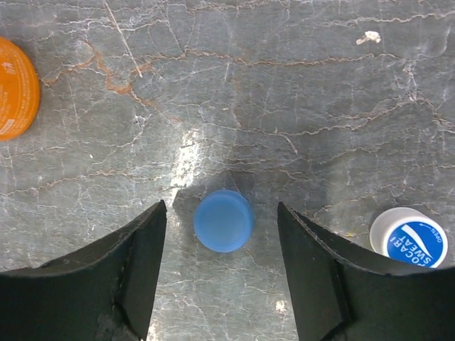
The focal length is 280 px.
Left or right in the image: which way should the orange cap located at (19, 85) be moved to line up with the gripper?
Right.

Compared to the orange cap located at (19, 85), does the blue cap located at (223, 220) lie to the left or the right in this wrist-camera image?
Right.

Take the orange cap located at (19, 85) as the reference point: in the frame, is the blue cap located at (223, 220) up or down from it?
Down.

Along the gripper's pointing axis, does a displacement of 10 cm bring the fingertips beyond the plane level with the orange cap located at (19, 85)? True or false?
True.

